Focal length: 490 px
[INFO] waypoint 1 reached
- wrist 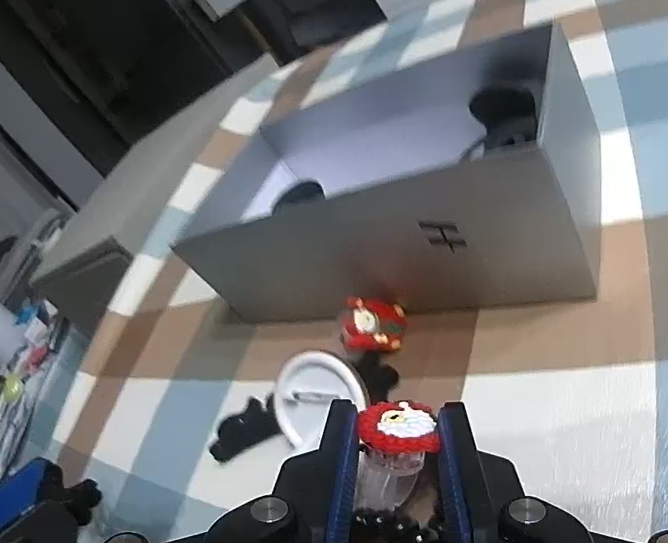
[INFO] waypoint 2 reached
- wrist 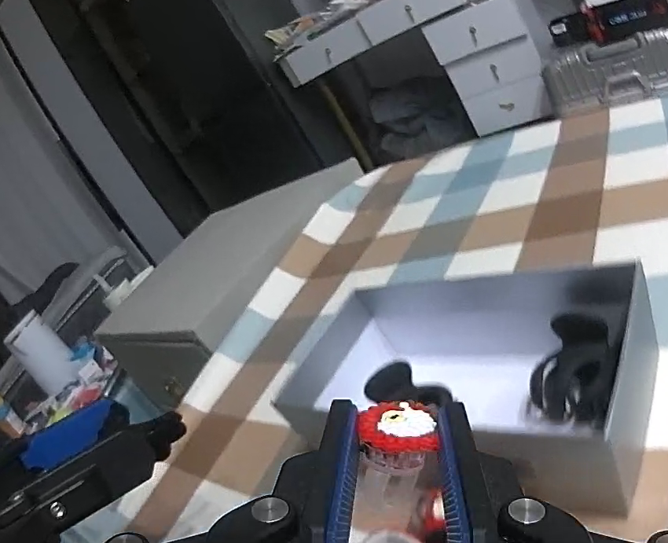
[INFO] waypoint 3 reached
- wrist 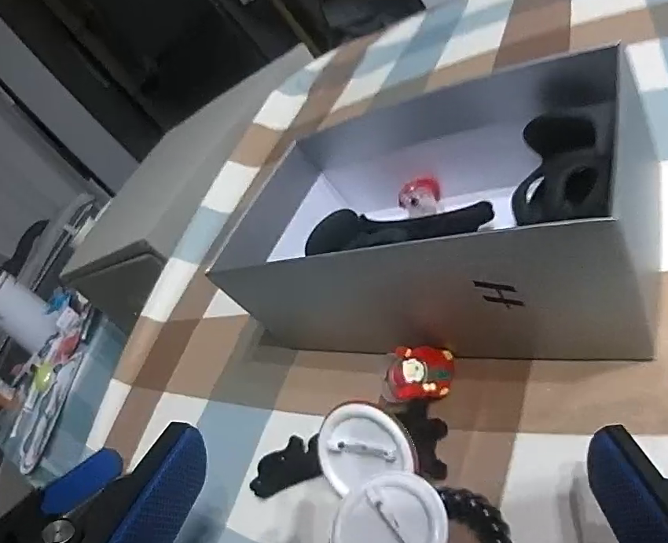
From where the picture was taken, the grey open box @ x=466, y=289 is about 5.6 inches away.
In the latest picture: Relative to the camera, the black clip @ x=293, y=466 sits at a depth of 7.4 inches.
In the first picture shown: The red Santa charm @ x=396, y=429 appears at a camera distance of 4.4 inches.
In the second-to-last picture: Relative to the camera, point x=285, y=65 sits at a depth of 75.0 inches.
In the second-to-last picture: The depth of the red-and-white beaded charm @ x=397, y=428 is 4.4 inches.
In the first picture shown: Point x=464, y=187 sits 5.2 inches from the camera.
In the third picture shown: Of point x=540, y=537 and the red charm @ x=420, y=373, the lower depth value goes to point x=540, y=537.
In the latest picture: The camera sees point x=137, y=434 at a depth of 12.2 inches.
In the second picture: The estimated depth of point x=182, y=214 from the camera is 113.0 inches.
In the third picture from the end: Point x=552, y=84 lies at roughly 5.2 inches from the camera.
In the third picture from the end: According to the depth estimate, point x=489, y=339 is 6.4 inches from the camera.
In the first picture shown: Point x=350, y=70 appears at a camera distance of 19.7 inches.
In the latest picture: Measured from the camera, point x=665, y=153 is 6.8 inches away.
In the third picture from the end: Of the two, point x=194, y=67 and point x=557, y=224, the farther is point x=194, y=67.
